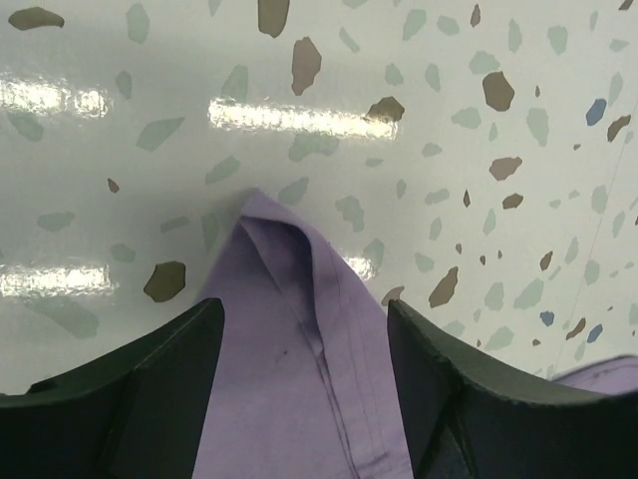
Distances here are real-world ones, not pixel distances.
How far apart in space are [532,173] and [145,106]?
0.624 feet

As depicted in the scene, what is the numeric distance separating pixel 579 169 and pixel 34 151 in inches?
10.22

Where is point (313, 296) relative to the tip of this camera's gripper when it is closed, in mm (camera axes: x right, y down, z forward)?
(3, 0, 31)

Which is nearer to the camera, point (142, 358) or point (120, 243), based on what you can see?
point (142, 358)

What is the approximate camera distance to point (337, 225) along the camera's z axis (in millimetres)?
176

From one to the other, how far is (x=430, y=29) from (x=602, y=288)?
0.698ft

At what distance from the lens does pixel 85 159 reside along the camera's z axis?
0.13 m

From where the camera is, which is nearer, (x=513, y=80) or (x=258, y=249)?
(x=258, y=249)

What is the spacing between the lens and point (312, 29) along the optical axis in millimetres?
147

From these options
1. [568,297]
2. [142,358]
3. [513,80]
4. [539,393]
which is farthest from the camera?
[568,297]

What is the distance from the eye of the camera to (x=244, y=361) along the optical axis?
0.591 ft

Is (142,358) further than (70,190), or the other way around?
(70,190)

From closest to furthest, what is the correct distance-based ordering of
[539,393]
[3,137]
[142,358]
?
[539,393], [142,358], [3,137]

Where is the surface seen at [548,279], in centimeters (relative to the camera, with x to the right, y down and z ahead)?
(13.8, 2.3, 23.9)

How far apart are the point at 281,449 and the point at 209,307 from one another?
0.12 m

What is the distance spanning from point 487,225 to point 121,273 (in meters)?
0.18

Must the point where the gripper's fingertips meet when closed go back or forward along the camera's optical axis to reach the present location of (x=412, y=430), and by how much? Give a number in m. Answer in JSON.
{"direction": "back", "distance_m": 0.038}

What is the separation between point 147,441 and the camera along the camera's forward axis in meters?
0.08

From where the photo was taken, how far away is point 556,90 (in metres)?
0.20

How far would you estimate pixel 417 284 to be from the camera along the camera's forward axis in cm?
20.3

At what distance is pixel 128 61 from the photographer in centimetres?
13.0

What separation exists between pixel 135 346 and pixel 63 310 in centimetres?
7.3

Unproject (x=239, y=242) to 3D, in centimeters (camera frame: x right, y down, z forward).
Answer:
(-3.6, 0.0, 16.2)

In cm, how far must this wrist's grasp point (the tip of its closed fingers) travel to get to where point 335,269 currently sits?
3.5

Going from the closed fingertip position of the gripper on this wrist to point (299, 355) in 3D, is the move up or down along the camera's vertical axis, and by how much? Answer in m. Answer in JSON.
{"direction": "down", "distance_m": 0.031}

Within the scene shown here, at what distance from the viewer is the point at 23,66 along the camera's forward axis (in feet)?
0.40

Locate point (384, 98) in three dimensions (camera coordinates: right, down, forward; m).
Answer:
(0.025, -0.062, 0.166)
